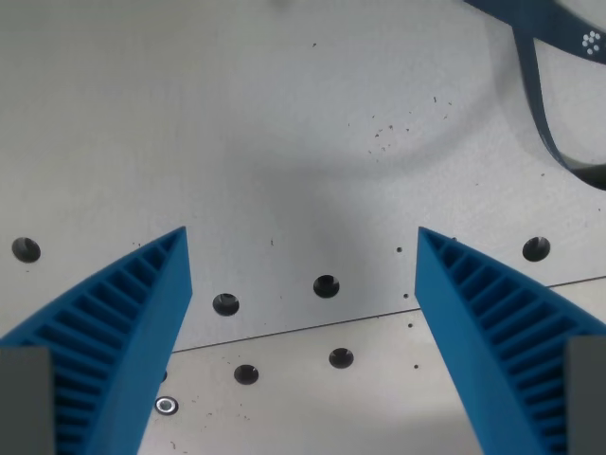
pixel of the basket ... no basket visible
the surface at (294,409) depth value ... 0.44 m
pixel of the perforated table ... (237,122)
